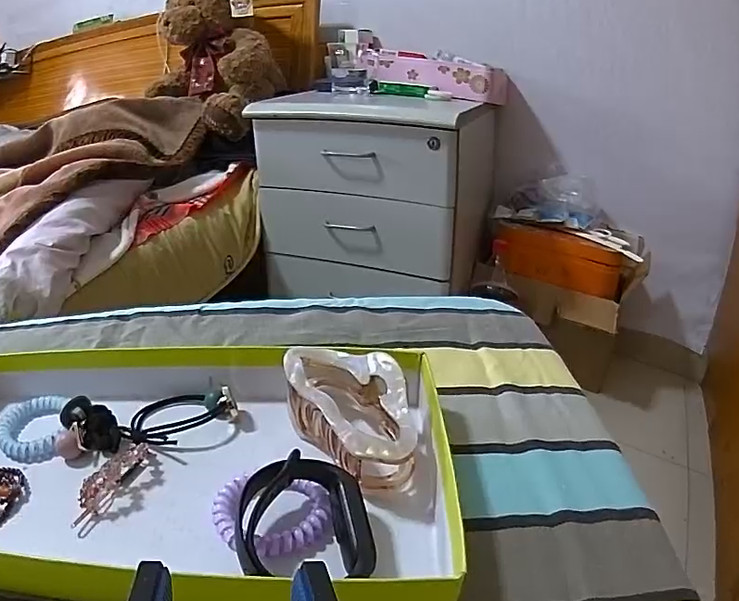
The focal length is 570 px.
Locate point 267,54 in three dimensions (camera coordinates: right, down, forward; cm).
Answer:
(-18.8, -55.0, 116.7)

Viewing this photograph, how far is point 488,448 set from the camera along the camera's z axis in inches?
11.43

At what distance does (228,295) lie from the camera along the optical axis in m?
1.22

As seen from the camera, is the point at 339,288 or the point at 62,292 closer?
the point at 62,292

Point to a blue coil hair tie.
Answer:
(26, 427)

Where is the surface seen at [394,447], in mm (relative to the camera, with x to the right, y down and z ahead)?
(12, 62, 240)

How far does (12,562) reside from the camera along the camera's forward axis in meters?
0.17

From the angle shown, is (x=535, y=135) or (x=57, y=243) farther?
(x=535, y=135)

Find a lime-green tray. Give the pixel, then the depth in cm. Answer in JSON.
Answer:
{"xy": [45, 589], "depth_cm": 17.6}

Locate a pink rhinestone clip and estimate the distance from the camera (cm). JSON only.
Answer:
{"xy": [120, 485], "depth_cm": 24.4}

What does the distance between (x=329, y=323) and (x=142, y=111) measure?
3.171 feet

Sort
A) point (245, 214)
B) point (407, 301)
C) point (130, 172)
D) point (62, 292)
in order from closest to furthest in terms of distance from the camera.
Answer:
point (407, 301) → point (62, 292) → point (130, 172) → point (245, 214)

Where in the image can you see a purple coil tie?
(287, 540)

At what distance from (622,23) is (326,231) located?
0.88m

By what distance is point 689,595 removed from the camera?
20.6 cm

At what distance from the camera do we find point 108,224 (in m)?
0.88

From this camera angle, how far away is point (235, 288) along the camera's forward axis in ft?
3.98

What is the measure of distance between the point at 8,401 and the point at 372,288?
0.84 metres

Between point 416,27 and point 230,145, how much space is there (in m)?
0.57

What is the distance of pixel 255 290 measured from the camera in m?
1.22

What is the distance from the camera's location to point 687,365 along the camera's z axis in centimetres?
132.2
